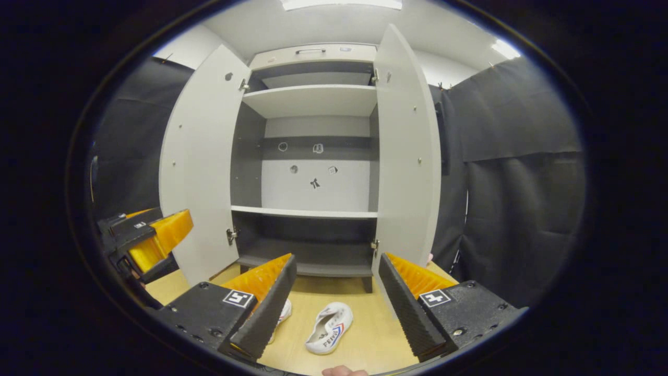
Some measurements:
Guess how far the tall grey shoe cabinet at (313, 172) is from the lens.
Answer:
Its depth is about 72.0cm.
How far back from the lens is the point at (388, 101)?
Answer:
It's about 34.1cm away.
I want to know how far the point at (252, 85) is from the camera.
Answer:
I'd estimate 46.8cm.
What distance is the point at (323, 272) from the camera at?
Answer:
Estimated at 44.0cm.
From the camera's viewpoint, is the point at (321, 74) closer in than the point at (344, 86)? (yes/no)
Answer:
no
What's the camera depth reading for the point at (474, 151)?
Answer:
Looks like 79.9cm.
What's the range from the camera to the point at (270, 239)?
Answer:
That's 66.7cm.
